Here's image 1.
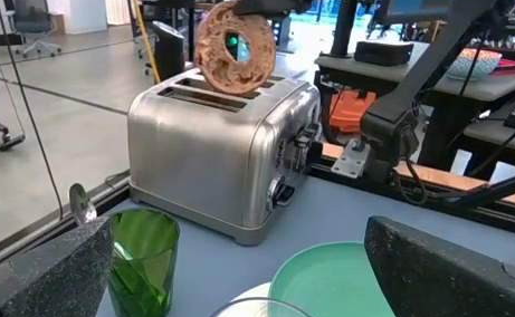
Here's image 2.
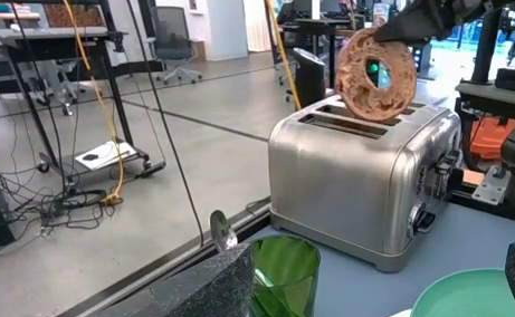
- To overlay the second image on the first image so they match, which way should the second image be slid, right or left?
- left
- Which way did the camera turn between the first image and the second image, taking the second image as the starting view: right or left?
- right
